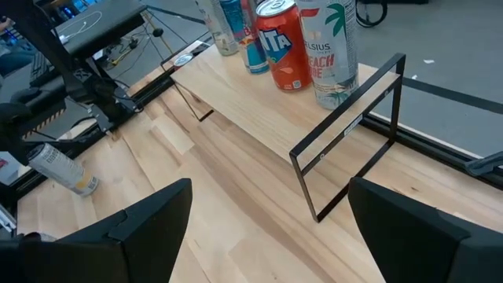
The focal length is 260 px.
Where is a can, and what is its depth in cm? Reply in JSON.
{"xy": [327, 15], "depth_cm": 24.2}
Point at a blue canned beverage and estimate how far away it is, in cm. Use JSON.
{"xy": [252, 52], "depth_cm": 41.8}
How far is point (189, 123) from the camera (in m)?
0.672
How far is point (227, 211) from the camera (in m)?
0.468
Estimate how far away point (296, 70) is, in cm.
35.5
